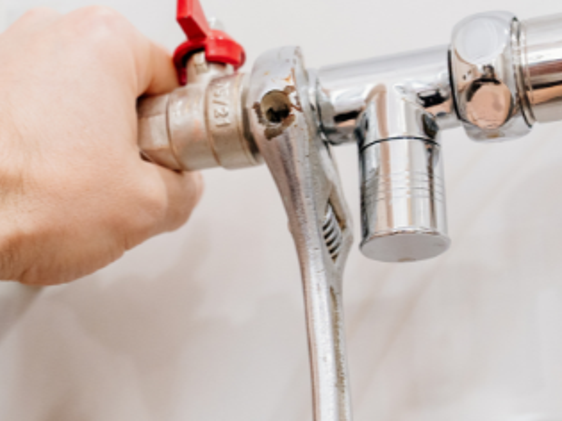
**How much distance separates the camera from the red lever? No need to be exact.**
Approximately 540 mm.

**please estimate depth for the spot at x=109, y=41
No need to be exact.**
Approximately 535 mm.

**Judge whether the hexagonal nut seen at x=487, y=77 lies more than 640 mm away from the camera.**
No.

